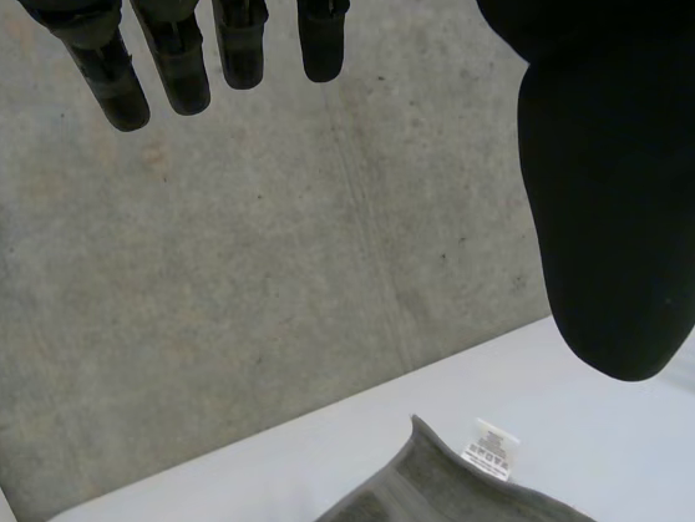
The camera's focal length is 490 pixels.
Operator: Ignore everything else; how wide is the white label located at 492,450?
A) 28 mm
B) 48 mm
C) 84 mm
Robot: B
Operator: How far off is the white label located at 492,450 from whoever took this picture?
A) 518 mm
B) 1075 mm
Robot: A
